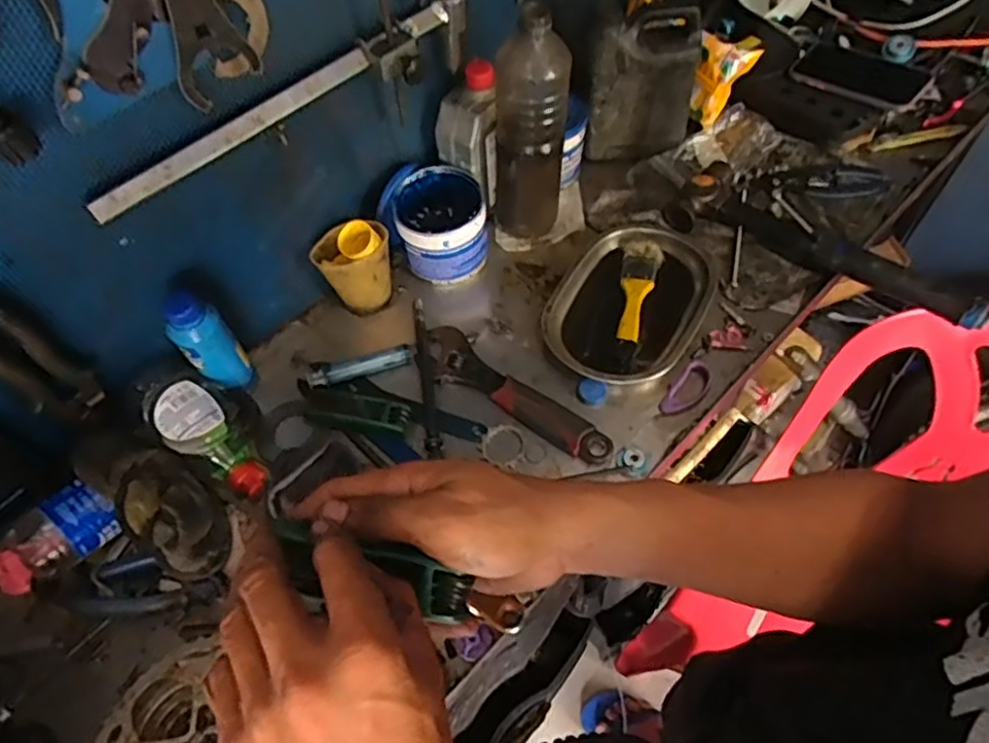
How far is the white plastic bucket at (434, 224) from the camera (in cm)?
78.3
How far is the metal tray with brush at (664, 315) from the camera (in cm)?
75.8
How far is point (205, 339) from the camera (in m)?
0.650
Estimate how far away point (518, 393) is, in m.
0.686
